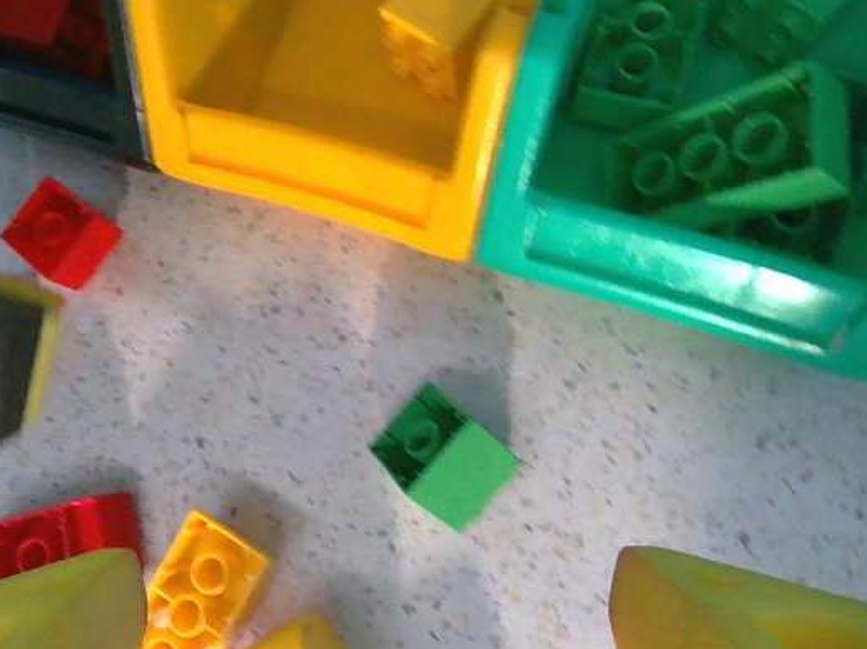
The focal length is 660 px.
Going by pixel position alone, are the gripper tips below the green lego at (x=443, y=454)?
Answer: Yes.
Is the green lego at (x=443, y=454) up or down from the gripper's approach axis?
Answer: Down.
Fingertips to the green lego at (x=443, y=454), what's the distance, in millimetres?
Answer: Approx. 108 mm.
